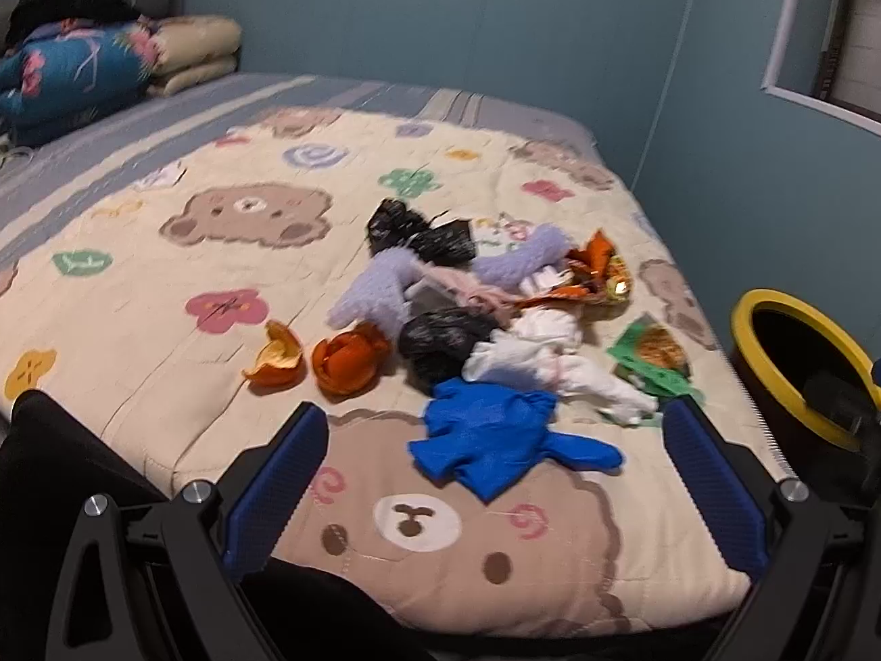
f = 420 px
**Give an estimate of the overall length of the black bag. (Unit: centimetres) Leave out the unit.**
7.4

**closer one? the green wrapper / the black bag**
black bag

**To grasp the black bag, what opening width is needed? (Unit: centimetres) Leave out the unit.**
4.5

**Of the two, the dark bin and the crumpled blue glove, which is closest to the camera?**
crumpled blue glove

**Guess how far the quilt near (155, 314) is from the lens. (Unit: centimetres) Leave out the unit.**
27.5

